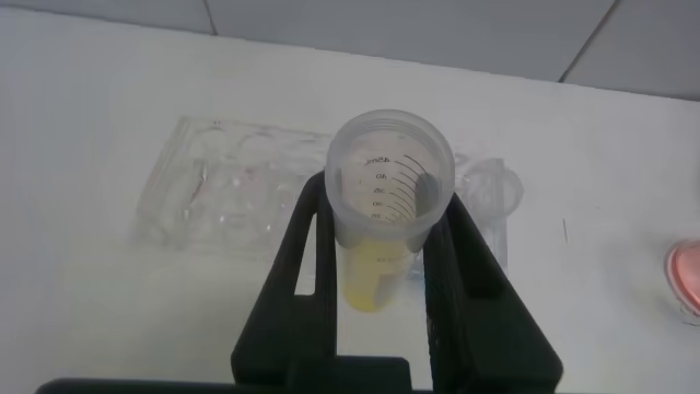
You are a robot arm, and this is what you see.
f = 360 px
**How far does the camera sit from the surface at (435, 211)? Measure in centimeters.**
Approx. 9.5 centimeters.

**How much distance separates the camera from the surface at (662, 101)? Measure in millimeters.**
Approx. 388 millimeters.

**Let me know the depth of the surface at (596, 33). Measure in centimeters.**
Approx. 34.2 centimeters.

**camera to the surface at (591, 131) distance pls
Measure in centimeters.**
Approx. 36.3 centimeters.

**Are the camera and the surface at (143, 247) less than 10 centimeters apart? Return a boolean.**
False

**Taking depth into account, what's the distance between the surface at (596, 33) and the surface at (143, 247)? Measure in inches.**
Approx. 18.0 inches.

